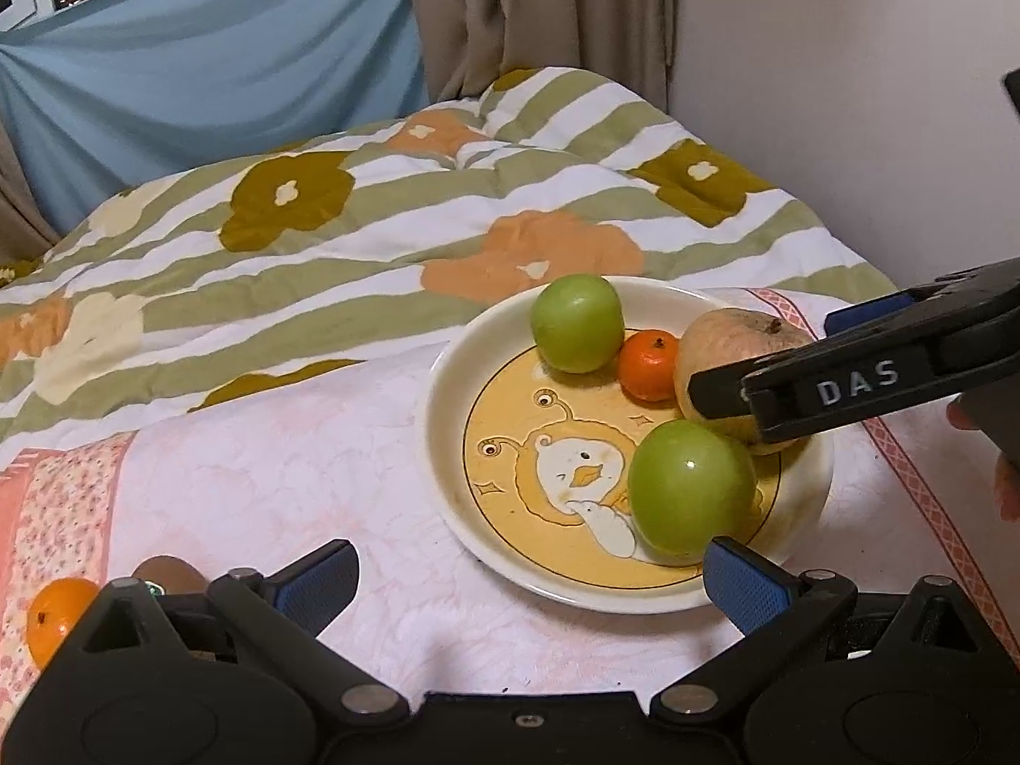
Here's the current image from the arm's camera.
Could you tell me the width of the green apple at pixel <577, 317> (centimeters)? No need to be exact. 5 centimeters
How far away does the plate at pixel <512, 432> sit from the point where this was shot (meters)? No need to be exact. 0.28 meters
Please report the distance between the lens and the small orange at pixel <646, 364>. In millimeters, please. 271 millimeters
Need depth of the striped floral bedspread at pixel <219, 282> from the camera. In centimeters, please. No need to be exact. 69 centimeters
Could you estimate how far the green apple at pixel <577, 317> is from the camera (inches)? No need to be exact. 11 inches
